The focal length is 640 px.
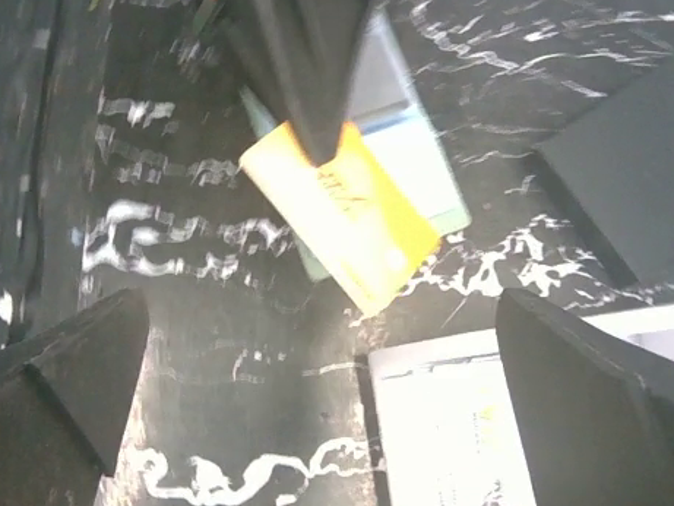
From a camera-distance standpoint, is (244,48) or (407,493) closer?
(244,48)

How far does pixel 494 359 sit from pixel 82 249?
250 millimetres

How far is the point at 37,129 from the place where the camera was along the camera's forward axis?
15.06 inches

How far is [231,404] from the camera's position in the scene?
36.0 cm

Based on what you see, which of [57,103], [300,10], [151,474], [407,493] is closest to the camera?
[300,10]

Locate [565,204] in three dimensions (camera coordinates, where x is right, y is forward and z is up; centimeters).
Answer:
(14.1, 39.1, 3.0)

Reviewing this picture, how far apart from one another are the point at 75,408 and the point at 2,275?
29.9 centimetres

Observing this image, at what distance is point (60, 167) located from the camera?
14.93 inches

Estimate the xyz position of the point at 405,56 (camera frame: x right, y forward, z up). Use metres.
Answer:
(0.045, 0.413, 0.130)

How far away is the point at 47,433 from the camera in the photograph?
3.84 inches

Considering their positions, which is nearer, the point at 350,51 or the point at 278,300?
the point at 350,51

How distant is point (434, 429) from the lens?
1.202ft

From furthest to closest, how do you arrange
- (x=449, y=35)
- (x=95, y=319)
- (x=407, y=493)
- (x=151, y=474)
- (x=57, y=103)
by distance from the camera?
(x=449, y=35) → (x=57, y=103) → (x=151, y=474) → (x=407, y=493) → (x=95, y=319)

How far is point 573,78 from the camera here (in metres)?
0.422

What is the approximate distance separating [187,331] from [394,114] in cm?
18.1

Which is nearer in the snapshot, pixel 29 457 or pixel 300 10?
pixel 29 457

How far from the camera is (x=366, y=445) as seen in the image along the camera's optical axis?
363 mm

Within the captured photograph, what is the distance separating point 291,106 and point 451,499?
0.771ft

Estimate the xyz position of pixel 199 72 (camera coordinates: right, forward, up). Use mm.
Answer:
(-87, 397, 115)

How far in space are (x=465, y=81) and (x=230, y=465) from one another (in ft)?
0.911

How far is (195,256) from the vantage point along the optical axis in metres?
0.374

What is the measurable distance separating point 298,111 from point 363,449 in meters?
0.200

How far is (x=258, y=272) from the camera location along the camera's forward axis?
0.376 meters
